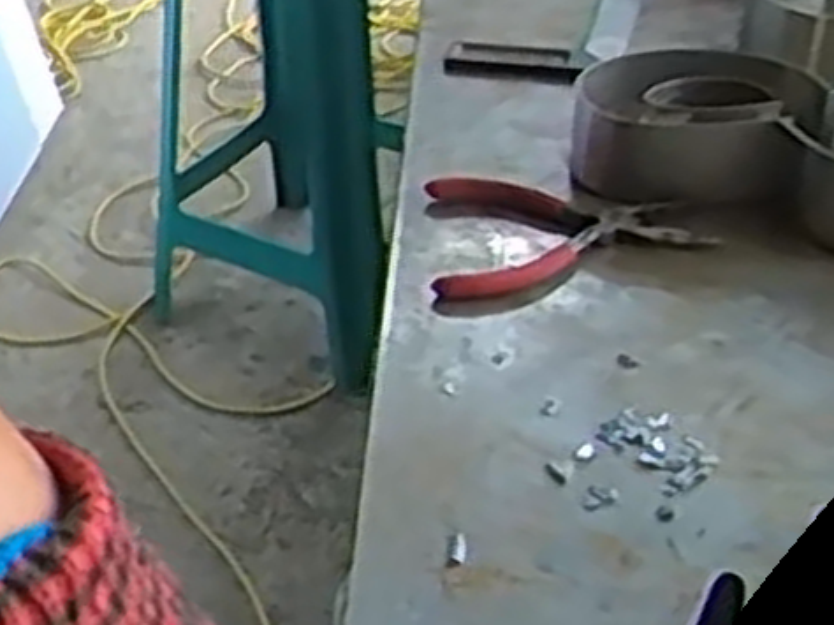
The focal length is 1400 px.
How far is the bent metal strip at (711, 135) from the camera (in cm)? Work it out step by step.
Edges: (571, 126), (817, 126)
Physical size ≈ 14.1 cm
Size in pixels = 817 - 571 = 246 px
Distance from the camera = focal length * physical size / size in pixels = 1400 * 14.1 / 246 = 80.2 cm
